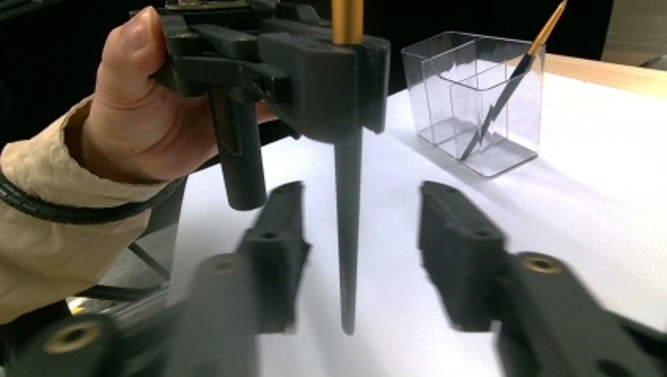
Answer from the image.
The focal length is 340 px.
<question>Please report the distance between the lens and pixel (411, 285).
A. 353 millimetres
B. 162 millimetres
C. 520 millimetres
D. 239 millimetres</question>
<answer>D</answer>
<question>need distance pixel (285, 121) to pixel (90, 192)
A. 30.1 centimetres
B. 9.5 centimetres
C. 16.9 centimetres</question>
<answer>C</answer>
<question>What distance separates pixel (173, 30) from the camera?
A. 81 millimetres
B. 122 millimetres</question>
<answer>B</answer>
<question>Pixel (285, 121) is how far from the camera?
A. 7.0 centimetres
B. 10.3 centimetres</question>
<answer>B</answer>
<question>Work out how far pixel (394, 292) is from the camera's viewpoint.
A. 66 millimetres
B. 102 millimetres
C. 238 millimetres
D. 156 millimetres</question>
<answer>C</answer>
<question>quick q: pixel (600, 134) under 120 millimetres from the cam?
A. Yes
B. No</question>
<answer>B</answer>
